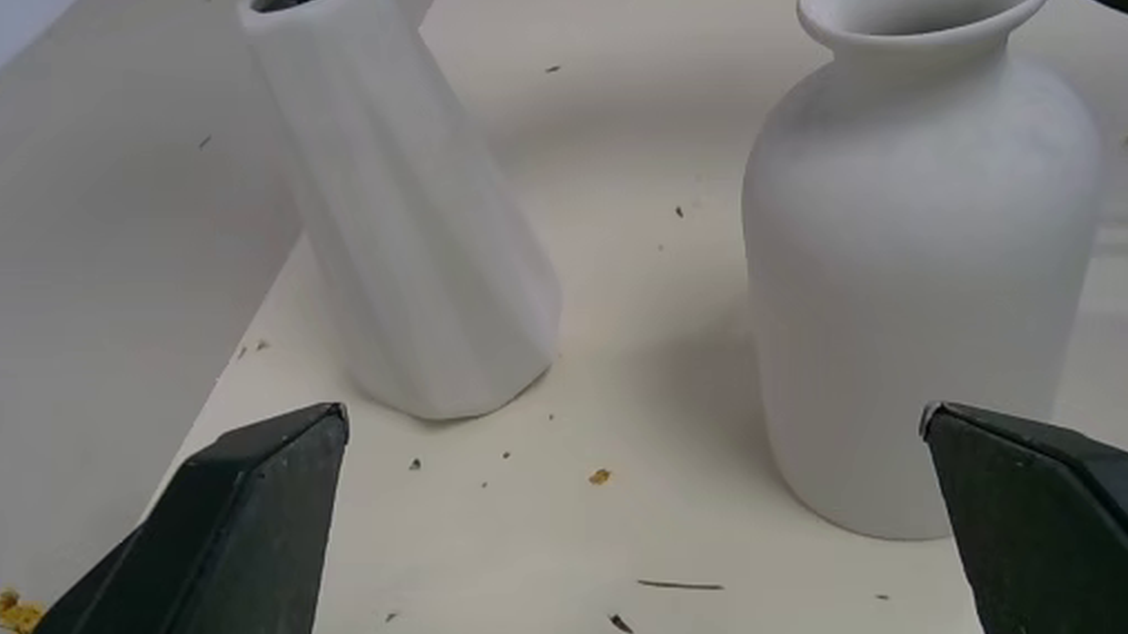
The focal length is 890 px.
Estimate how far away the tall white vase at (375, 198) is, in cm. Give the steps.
True size ~ 6.1 cm
Endpoints: (305, 222), (492, 159)
Apparent size = sqrt((492 - 305)**2 + (222 - 159)**2) = 197 px
Depth = focal length * true size / apparent size = 890 * 6.1 / 197 = 27.6 cm
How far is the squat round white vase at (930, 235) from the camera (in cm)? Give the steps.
True size ~ 7.1 cm
Endpoints: (746, 235), (1093, 235)
Apparent size = 1093 - 746 = 347 px
Depth = focal length * true size / apparent size = 890 * 7.1 / 347 = 18.2 cm
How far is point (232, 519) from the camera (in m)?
0.071
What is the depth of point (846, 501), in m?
0.232
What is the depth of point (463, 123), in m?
0.267
